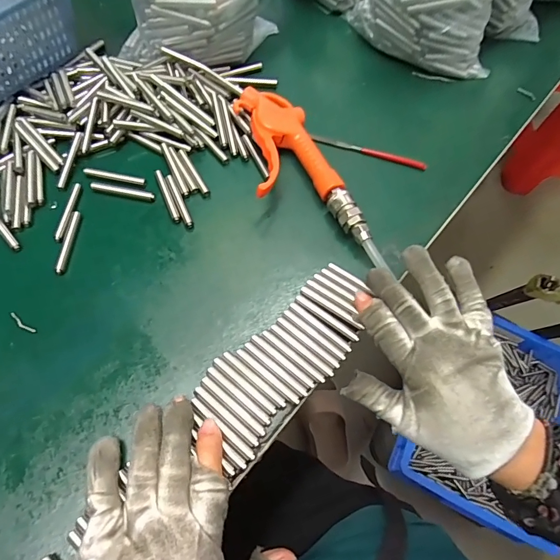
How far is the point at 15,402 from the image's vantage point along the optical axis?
288 millimetres

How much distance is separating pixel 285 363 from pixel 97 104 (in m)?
0.310

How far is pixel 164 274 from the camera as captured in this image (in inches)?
13.19

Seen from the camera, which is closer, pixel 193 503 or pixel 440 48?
pixel 193 503

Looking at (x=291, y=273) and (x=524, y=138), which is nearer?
(x=291, y=273)

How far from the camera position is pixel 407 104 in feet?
1.528

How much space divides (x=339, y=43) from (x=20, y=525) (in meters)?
0.573

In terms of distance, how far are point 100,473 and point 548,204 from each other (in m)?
1.586

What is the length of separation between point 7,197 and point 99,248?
9.8 centimetres

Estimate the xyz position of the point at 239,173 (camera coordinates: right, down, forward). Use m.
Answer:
(-0.039, -0.103, 0.389)

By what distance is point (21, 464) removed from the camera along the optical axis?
27.0 centimetres

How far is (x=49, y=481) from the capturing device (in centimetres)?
26.6

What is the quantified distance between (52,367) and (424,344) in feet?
0.884

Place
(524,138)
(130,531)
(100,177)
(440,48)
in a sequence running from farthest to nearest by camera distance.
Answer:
(524,138)
(440,48)
(100,177)
(130,531)

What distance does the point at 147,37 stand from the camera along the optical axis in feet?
1.382

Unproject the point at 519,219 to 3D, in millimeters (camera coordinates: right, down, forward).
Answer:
(850, -214, 1430)

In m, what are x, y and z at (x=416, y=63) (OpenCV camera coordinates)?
(0.153, -0.242, 0.451)

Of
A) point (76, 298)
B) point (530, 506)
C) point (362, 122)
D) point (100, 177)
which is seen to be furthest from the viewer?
point (362, 122)

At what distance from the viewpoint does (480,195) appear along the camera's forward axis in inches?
57.36

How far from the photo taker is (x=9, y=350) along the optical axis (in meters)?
0.303

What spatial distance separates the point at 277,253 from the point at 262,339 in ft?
0.275

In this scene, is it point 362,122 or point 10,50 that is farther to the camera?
point 362,122

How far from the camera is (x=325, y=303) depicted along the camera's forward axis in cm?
32.0
